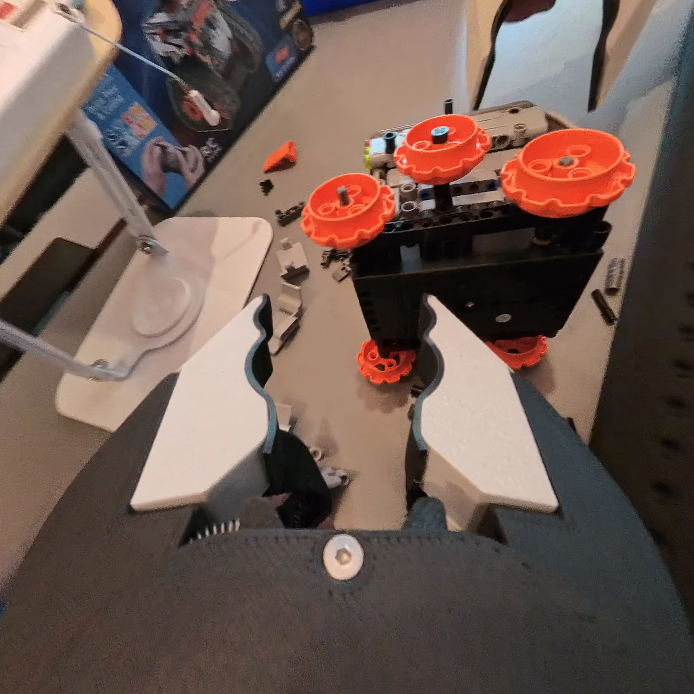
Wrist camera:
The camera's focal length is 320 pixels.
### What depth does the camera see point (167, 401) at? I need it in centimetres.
8.2 centimetres.

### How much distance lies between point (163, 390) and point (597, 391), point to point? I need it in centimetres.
22.3 centimetres.

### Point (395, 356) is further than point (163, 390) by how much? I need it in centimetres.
12.5 centimetres.

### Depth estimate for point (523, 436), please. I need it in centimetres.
7.4 centimetres.

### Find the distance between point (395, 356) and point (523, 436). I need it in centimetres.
13.7 centimetres.

